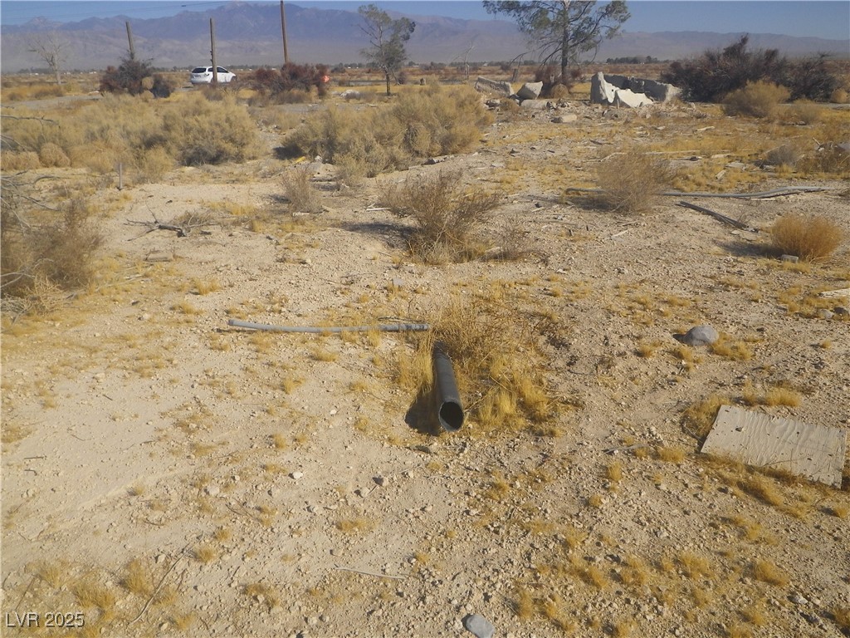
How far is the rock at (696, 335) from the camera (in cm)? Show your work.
Endpoints: (678, 337), (719, 334)
Real span ≈ 24.0 cm
Span in pixels = sqrt((719 - 678)^2 + (337 - 334)^2) = 41 px
Focal length ≈ 690 px
Distance from the camera = focal length * real span / span in pixels = 690 * 24.0 / 41 = 403.9 cm
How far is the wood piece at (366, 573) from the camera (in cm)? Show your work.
Endpoints: (335, 568), (405, 579)
Real span ≈ 23.3 cm
Span in pixels = sqrt((405 - 335)^2 + (579 - 568)^2) = 71 px
Distance from the camera = focal length * real span / span in pixels = 690 * 23.3 / 71 = 226.4 cm
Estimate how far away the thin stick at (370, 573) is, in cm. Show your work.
Endpoints: (335, 568), (406, 579)
Real span ≈ 23.8 cm
Span in pixels = sqrt((406 - 335)^2 + (579 - 568)^2) = 72 px
Distance from the camera = focal length * real span / span in pixels = 690 * 23.8 / 72 = 228.1 cm
